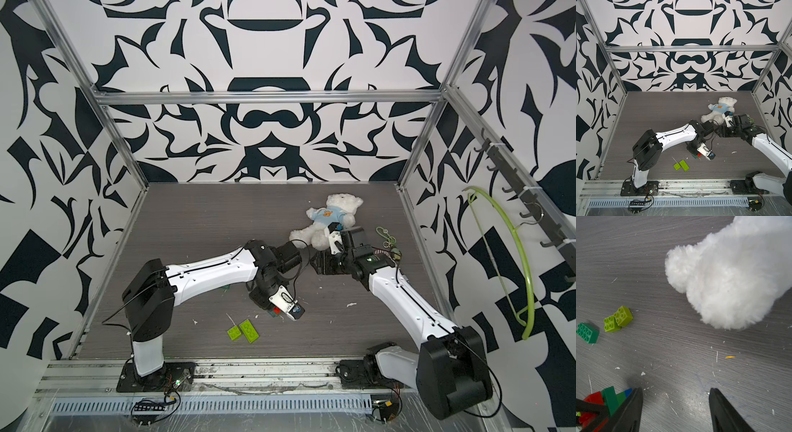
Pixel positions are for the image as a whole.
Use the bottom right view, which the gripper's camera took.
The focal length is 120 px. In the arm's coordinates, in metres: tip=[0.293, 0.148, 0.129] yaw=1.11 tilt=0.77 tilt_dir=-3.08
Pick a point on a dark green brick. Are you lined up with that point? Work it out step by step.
Dark green brick: pixel (587, 333)
Where the gripper would land if it went straight down: (710, 370)
Gap right in the picture ≈ -0.310 m
Gap up in the picture ≈ 0.069 m
Picture right, in the arm's axes = (cos(yaw), sin(yaw)) = (cos(1.11), sin(1.11)) = (0.445, 0.896)
Picture up, in the arm's axes = (-sin(yaw), cos(yaw)) = (-0.896, 0.445)
Move = gap right × picture right + gap up × picture up = -0.310 × (0.445, 0.896) + 0.069 × (-0.896, 0.445) = (-0.200, -0.247) m
Goal = tip + move = (0.293, 0.148) + (-0.200, -0.247) = (0.093, -0.099) m
Length of the move = √((-0.200)² + (-0.247)²) = 0.318 m
Lined up (within 0.02 m)? 0.318 ≥ 0.02, so no
